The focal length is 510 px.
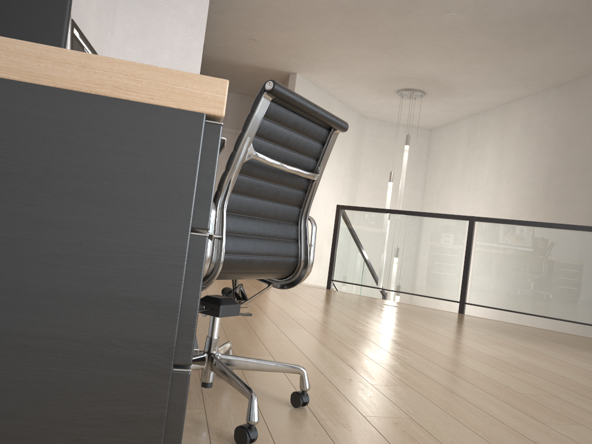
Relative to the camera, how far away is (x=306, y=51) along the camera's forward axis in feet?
19.4

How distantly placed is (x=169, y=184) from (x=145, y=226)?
0.05 metres

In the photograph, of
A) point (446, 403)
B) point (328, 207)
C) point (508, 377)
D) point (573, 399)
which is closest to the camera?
point (446, 403)

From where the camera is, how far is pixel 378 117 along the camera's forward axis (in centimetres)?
852

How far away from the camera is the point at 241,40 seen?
581 cm

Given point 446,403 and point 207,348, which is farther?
point 446,403

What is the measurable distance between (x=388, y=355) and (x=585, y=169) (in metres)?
3.91

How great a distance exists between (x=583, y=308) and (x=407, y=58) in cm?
314

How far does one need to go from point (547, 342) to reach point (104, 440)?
412cm

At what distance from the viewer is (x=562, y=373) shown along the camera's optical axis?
9.50 ft

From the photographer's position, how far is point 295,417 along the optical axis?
1.66m

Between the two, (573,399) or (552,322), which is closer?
(573,399)

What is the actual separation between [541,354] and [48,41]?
3.44 metres

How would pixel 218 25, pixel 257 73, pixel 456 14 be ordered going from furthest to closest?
pixel 257 73
pixel 218 25
pixel 456 14

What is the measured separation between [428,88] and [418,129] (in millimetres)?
2228

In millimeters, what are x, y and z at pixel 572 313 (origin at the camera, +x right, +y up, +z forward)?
(2542, -838, 4720)

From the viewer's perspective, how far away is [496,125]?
7.08 metres

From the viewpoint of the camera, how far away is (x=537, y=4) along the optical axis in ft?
13.8

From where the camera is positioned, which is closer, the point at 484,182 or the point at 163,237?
the point at 163,237

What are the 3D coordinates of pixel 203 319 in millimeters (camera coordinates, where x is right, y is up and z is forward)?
(-571, -600, 3155)

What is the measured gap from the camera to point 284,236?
1.71 metres

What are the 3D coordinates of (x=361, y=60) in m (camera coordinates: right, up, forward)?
(0.76, 1.88, 5.98)

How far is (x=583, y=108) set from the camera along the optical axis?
5.57 m
